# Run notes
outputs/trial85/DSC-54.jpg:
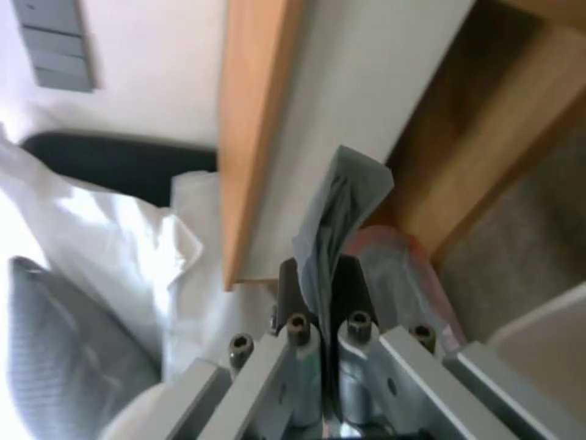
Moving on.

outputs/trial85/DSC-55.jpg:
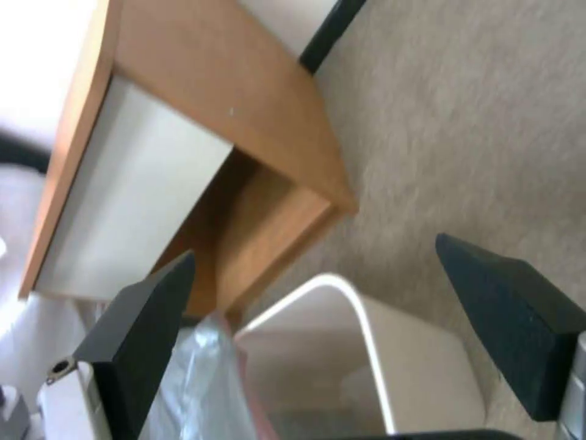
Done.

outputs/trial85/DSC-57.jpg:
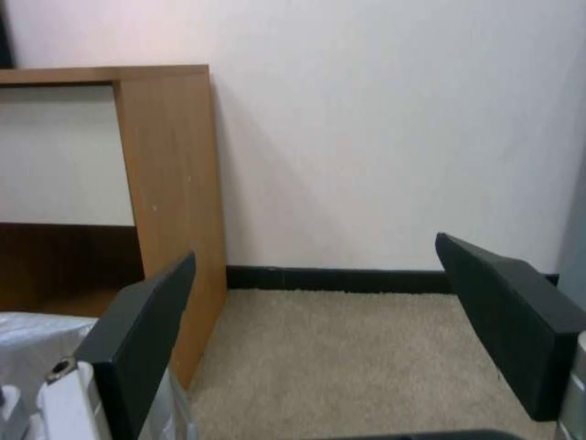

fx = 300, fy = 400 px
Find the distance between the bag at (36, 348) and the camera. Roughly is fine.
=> 10 inches
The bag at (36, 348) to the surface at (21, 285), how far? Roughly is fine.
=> 19 inches
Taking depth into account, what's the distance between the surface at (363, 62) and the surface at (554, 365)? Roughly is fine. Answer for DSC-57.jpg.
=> 25 inches
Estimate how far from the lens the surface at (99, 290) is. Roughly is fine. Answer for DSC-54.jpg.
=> 22 inches
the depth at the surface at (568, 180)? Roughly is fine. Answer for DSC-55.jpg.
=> 14 inches
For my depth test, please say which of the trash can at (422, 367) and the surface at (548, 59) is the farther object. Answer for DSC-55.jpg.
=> the surface at (548, 59)
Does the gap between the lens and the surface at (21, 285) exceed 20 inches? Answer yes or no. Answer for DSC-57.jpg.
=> yes
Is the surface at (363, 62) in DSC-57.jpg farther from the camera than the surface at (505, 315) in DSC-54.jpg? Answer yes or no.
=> yes
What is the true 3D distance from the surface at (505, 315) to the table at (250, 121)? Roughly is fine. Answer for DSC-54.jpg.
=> 18 inches
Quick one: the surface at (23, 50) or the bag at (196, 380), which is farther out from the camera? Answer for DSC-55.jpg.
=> the surface at (23, 50)
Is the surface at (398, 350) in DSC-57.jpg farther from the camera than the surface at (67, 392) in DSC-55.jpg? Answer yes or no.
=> yes
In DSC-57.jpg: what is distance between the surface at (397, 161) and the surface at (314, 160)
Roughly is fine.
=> 8 inches
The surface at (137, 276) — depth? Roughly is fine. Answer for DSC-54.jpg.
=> 22 inches
